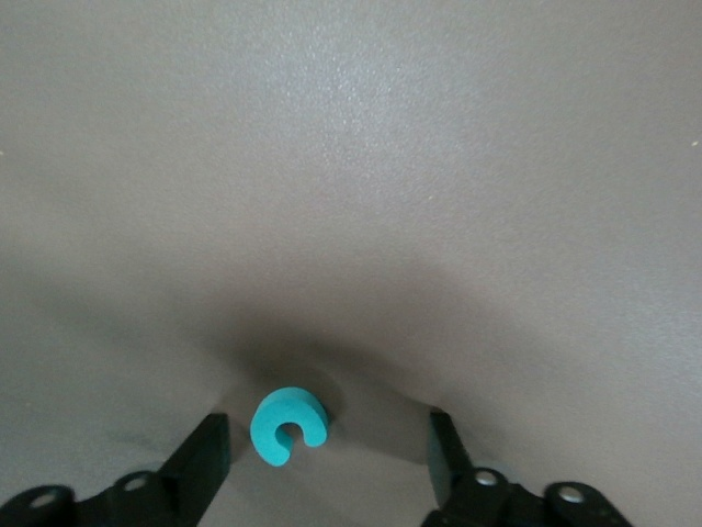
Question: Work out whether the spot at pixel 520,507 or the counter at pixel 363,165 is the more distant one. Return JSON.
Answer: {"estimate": "counter at pixel 363,165"}

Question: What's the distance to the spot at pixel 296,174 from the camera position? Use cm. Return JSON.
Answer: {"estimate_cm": 13.4}

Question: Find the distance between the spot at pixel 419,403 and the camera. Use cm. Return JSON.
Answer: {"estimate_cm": 14.5}

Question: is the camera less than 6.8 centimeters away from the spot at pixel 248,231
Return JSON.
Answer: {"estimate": false}

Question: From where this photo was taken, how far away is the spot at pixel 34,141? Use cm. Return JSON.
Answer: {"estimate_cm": 13.1}

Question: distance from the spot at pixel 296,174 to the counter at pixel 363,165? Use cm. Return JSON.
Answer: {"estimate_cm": 2.1}

